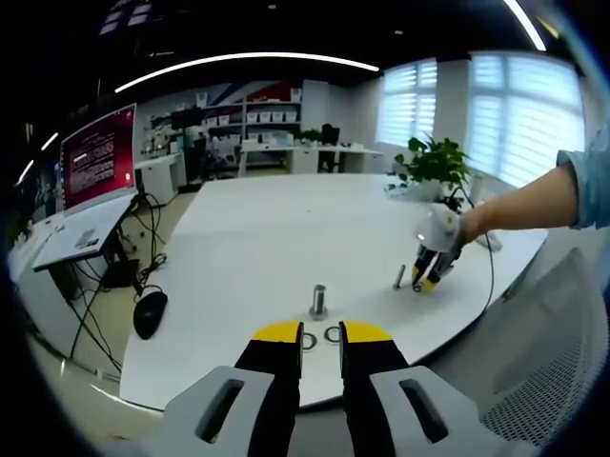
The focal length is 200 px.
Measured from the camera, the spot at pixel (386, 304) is 0.37 metres away.
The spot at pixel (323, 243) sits 0.56 metres from the camera.
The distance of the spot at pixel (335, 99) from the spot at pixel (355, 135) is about 1.35 metres.
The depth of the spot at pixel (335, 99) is 4.97 metres.
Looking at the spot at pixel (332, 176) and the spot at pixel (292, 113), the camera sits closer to the spot at pixel (332, 176).
